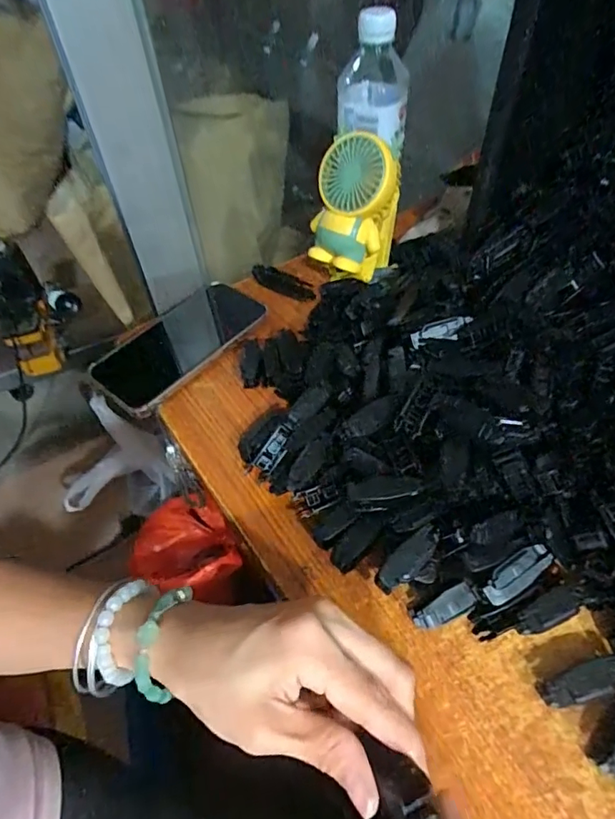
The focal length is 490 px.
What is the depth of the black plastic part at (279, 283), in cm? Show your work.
Opposite edges: (251, 270), (316, 297)
Physical span ≈ 7.4 cm
Span in pixels = √((316 − 251)² + (297 − 270)²) = 70 px
Distance from the camera = focal length × physical span ÷ span in pixels = 490 × 7.4 ÷ 70 = 51.8 cm
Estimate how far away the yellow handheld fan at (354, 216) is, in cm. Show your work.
Opposite edges: (364, 131), (341, 278)
Physical span ≈ 13.3 cm
Span in pixels = √((364 − 341)² + (278 − 131)²) = 149 px
Distance from the camera = focal length × physical span ÷ span in pixels = 490 × 13.3 ÷ 149 = 43.7 cm
